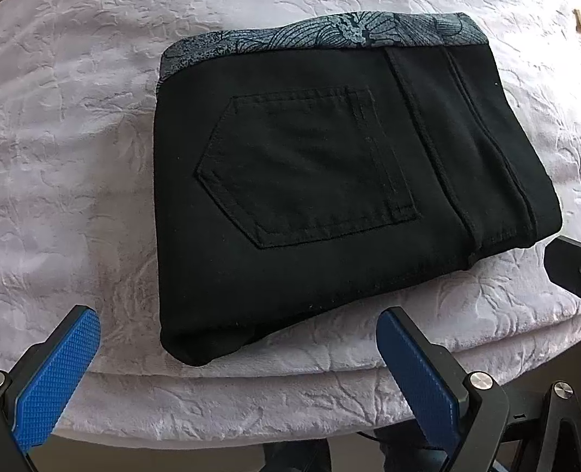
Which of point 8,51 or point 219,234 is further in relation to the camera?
point 8,51

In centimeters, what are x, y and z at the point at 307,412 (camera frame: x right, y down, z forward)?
(1.6, 12.3, 21.2)

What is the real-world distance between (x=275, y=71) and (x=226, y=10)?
134 mm

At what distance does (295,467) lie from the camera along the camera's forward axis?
1.368 ft

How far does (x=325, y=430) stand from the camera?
0.699ft

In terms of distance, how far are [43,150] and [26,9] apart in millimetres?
240

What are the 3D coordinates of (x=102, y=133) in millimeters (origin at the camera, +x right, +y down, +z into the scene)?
(-158, -87, 244)

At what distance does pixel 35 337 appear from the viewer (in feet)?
0.669

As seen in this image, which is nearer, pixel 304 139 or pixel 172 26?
pixel 304 139

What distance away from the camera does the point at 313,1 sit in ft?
0.934

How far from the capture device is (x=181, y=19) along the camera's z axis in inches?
10.32

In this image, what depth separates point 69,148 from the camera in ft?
0.788

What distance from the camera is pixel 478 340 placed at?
209mm

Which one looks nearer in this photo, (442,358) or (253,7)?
(442,358)

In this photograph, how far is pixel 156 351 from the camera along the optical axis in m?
0.212

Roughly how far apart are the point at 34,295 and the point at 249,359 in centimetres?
18.0

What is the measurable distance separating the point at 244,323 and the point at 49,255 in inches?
6.86

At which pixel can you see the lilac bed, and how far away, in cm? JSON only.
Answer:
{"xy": [28, 145], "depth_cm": 23.8}

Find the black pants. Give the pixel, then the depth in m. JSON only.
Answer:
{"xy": [321, 178], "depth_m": 0.193}
